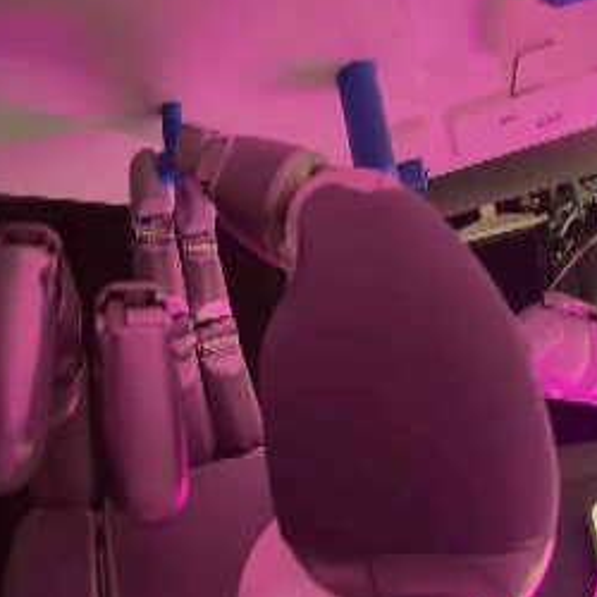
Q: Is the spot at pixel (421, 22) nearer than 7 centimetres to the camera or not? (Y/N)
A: N
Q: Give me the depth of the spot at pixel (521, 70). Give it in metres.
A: 0.107 metres
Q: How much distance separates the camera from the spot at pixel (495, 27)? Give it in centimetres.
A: 10.7 centimetres
